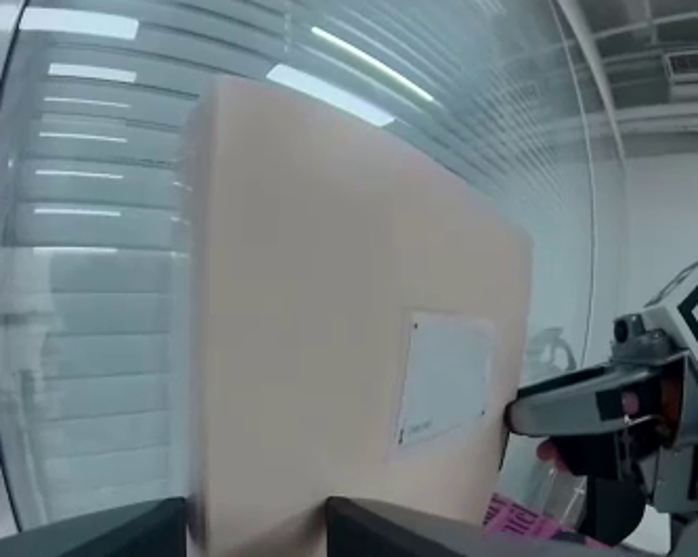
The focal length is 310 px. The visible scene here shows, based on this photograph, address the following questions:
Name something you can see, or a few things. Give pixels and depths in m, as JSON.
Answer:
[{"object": "box", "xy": [323, 438], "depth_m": 0.092}]

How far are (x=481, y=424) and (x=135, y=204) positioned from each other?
0.208 meters

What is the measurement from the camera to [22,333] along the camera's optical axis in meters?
0.092

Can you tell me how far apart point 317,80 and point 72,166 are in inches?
6.77

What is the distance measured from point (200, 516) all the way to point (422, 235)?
0.123 meters

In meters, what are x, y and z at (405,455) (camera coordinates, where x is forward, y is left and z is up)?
(0.116, -0.026, -0.069)

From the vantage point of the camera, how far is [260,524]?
0.251 ft

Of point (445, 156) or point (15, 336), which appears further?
point (445, 156)

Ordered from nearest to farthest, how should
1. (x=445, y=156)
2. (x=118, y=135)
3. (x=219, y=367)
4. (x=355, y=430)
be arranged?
(x=219, y=367) < (x=355, y=430) < (x=118, y=135) < (x=445, y=156)

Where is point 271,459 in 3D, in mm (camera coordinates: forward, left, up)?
(81, 21, -53)

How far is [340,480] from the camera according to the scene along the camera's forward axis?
0.095 meters

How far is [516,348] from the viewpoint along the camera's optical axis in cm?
18.3

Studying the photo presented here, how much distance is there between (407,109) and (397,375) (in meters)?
0.258

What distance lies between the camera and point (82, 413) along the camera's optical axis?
0.351ft

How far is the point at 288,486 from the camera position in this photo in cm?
8.3

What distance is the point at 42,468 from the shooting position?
0.286 ft

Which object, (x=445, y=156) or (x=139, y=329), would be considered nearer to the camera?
(x=139, y=329)

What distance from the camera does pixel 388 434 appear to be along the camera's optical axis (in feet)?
0.361
